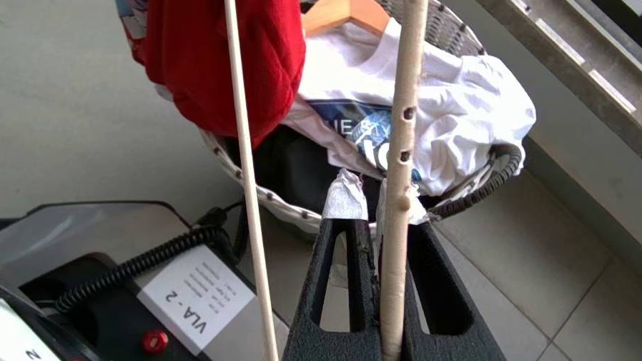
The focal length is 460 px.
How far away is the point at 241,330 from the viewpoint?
548mm

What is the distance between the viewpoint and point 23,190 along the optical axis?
0.806m

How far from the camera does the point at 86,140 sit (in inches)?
33.23

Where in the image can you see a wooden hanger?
(344, 10)

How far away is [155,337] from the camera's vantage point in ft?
1.745

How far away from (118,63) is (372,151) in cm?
59.5

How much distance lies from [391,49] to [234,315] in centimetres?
38.1

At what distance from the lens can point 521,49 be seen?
76.0cm

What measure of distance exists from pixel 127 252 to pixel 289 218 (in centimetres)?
20.3

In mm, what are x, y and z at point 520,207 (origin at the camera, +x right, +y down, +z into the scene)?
(406, 55, 928)

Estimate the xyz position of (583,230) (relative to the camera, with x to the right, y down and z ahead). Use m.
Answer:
(0.544, 0.103, 0.937)

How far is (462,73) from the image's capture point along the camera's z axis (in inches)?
22.45

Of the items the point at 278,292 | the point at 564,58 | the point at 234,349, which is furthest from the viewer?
the point at 278,292

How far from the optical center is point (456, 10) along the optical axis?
2.630 feet

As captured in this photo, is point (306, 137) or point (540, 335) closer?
point (306, 137)

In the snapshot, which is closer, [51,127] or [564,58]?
[564,58]

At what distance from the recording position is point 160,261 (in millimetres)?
552

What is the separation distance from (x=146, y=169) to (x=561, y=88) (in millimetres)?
724
